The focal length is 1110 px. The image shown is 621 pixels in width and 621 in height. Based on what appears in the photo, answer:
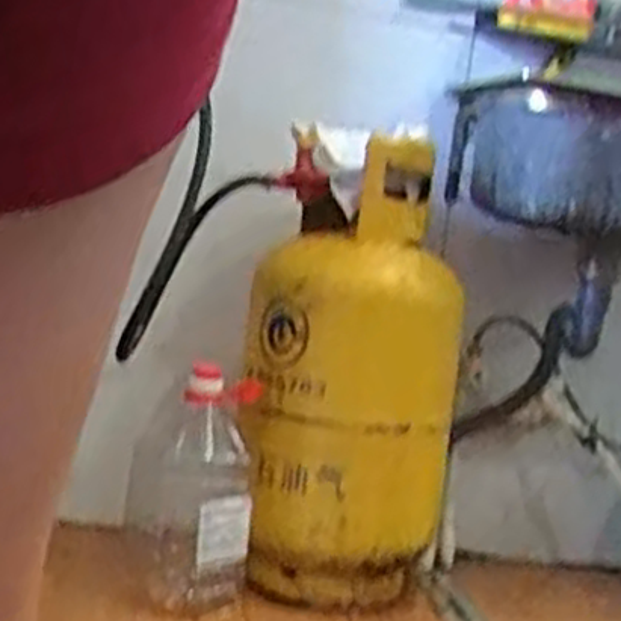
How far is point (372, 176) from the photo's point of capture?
1.456 meters

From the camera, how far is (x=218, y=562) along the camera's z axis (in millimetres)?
1475

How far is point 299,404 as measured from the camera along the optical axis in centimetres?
144.1

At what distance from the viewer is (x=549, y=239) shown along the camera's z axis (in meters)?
1.581

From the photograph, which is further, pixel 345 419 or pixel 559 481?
pixel 559 481

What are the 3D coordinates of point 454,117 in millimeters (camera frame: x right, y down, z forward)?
(218, -293, 1692)

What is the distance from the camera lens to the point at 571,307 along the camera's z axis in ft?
5.411

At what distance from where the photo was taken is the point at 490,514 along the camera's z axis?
175.6 centimetres

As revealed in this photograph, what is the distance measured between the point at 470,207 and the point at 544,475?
1.427 ft

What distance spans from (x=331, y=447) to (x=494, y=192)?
1.446 feet

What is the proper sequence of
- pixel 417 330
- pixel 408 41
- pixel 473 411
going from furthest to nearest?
pixel 473 411
pixel 408 41
pixel 417 330

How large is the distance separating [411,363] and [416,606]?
42.7 cm

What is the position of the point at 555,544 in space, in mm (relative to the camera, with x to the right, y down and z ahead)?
(390, 373, 1756)

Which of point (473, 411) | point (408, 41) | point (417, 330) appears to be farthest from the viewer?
point (473, 411)

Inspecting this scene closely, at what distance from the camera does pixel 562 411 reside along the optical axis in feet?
5.577

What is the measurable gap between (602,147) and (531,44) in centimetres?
25.4

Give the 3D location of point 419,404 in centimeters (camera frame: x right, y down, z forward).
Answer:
(14.0, 12.0, 142.0)

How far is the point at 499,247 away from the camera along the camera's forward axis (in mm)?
1647

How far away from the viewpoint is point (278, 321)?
4.820ft

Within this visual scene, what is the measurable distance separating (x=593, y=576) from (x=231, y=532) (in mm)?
736

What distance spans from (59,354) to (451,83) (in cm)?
151.1

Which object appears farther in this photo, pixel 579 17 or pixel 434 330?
pixel 579 17

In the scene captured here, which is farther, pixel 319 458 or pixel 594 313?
pixel 594 313
